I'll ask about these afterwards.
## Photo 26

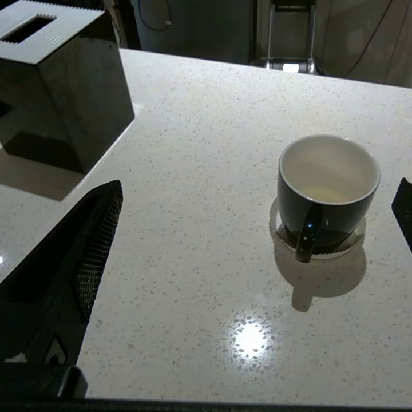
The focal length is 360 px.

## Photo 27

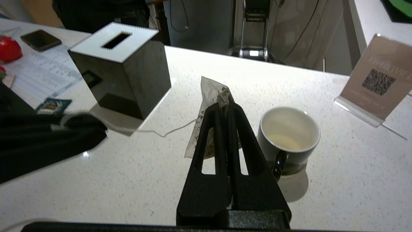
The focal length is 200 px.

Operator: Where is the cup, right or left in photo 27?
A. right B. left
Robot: A
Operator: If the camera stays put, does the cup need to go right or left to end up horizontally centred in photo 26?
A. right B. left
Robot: B
